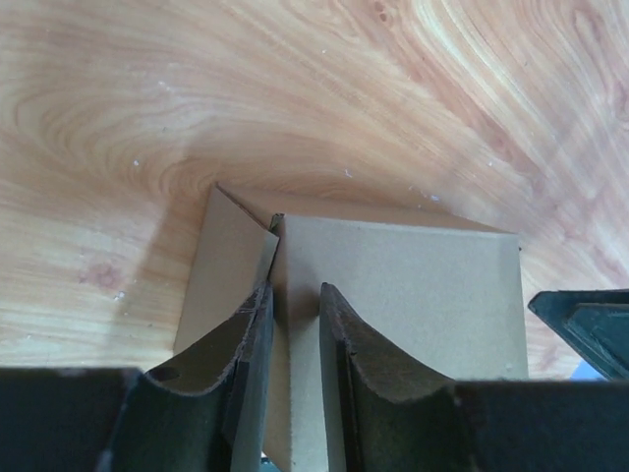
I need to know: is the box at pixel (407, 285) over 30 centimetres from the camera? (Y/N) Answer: N
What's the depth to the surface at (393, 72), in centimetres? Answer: 21.2 centimetres
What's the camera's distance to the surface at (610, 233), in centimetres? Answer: 49.8 centimetres
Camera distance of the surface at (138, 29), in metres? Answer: 0.141 metres
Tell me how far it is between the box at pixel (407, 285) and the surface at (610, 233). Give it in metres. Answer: 0.440 metres
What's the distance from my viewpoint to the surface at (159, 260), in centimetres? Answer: 18.2 centimetres
